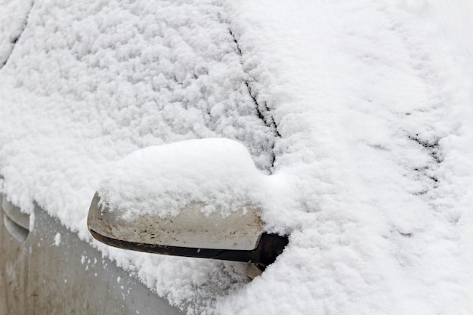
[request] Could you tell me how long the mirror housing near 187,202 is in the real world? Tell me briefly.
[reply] My estimate is 24.0 cm.
